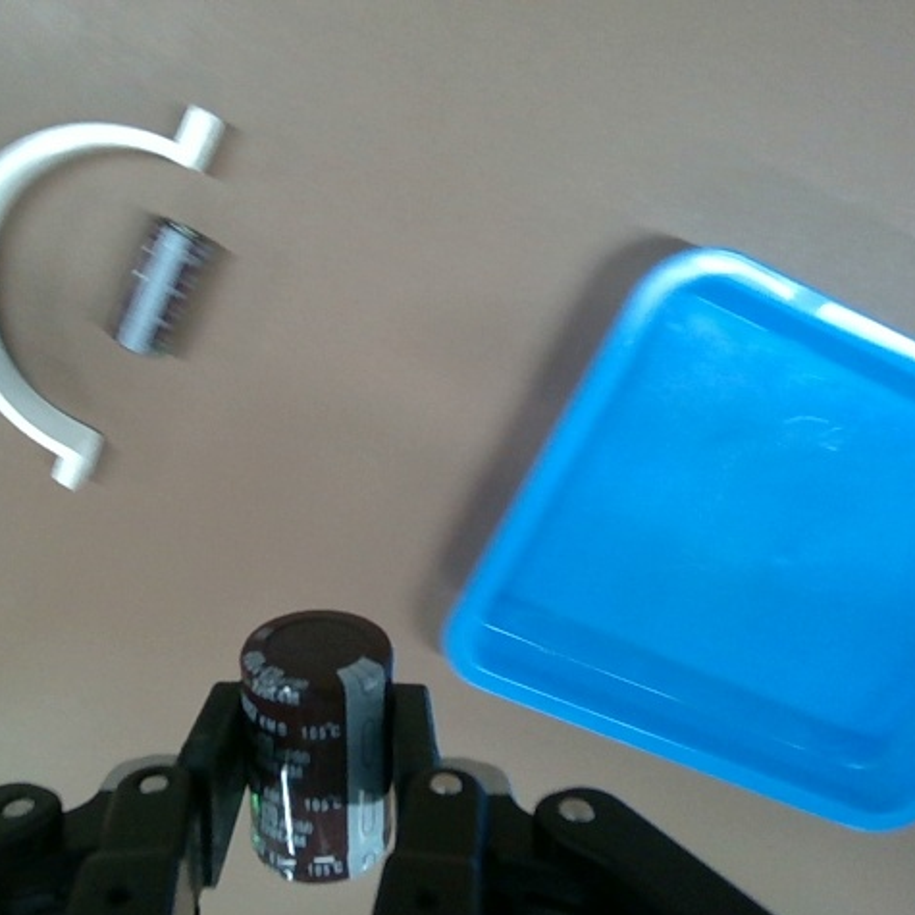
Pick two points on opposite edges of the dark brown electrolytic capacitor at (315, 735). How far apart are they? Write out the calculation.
Real size: about 5.2 cm
Opposite edges: (315, 611), (315, 883)
Size in the image = 883 - 611 = 272 px
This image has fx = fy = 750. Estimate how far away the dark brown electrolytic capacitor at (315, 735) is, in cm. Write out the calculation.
Depth = focal length * real size / size in the image = 750 * 5.2 / 272 = 14.3 cm
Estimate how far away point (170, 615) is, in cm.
44.8
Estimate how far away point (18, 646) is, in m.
0.458
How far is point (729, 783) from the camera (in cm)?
48.9
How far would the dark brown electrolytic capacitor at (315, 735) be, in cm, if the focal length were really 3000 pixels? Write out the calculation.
Depth = focal length * real size / size in the image = 3000 * 5.2 / 272 = 57.4 cm
